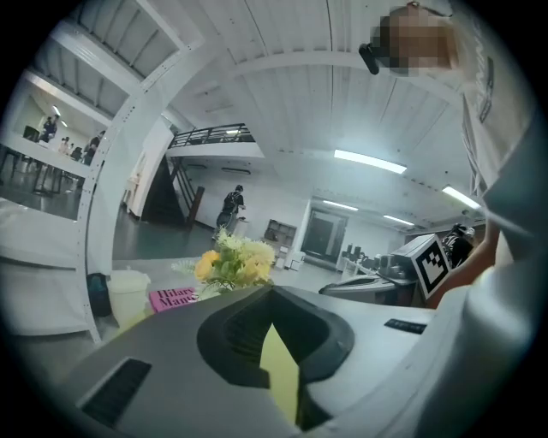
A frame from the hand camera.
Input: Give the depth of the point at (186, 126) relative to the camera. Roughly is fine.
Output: About 553cm
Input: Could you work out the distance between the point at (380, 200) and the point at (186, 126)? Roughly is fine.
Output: About 978cm
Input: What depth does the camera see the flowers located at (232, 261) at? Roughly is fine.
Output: About 23cm
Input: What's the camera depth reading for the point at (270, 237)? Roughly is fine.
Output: About 394cm
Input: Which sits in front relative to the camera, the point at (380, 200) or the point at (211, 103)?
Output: The point at (380, 200)
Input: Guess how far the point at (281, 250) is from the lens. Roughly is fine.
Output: About 359cm
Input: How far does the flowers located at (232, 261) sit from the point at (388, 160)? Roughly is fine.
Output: About 302cm
